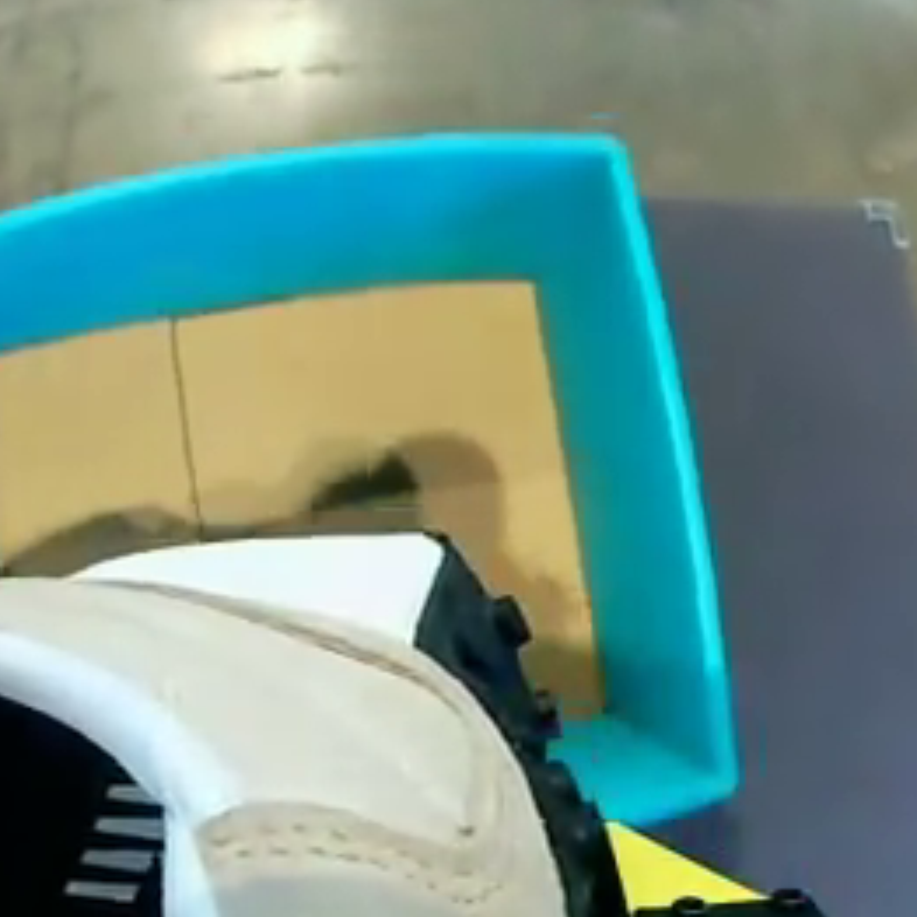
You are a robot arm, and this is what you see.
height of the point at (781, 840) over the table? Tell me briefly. The point at (781, 840) is 0.0 cm above the table.
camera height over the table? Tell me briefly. The camera is 40.7 cm above the table.
